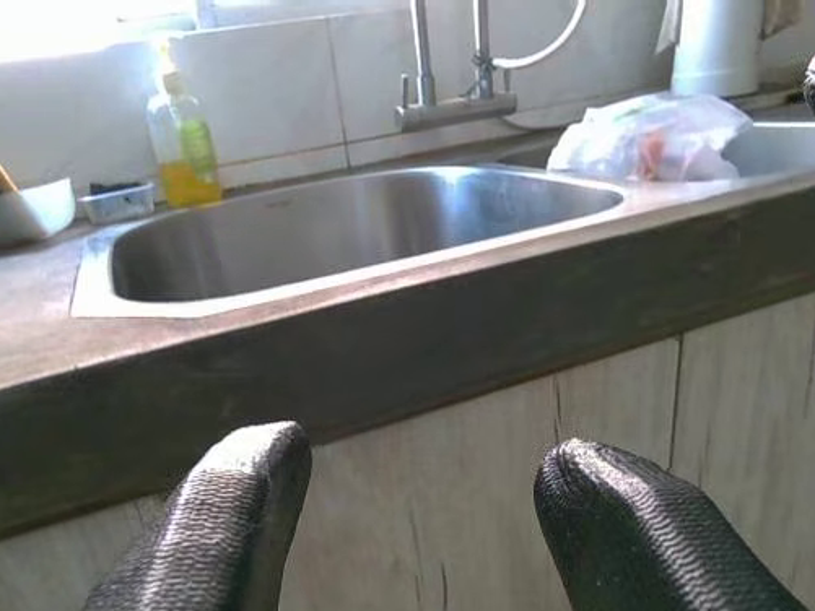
Which direction, right or left, gets the round labelled container @ column 719, row 41 over to the soap bottle? Answer in JSON.
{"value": "left"}
Based on the image, is the soap bottle more than 110 mm across? Answer in JSON.
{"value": false}
If someone slid the soap bottle over to the round labelled container @ column 719, row 41, would it travel up or down in the frame? Answer in JSON.
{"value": "up"}
